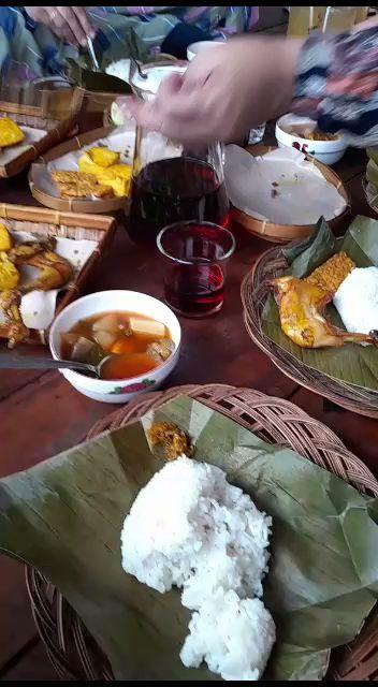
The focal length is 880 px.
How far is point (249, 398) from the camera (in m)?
0.942
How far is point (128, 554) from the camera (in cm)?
84.5
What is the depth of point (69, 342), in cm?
97.4
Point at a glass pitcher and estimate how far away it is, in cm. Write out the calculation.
Pixel: (174, 186)
Opposite edges: (130, 202), (222, 167)
Apparent size = √((222 − 130)² + (202 − 167)²) = 98 px
True size ≈ 12.3 cm
Distance from the camera = focal length × true size / apparent size = 880 × 12.3 / 98 = 110.4 cm
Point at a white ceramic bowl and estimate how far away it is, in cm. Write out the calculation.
Pixel: (106, 306)
Opposite edges: (91, 293), (141, 392)
Apparent size = √((141 − 91)² + (392 − 293)²) = 111 px
True size ≈ 12.4 cm
Distance from the camera = focal length × true size / apparent size = 880 × 12.4 / 111 = 98.3 cm
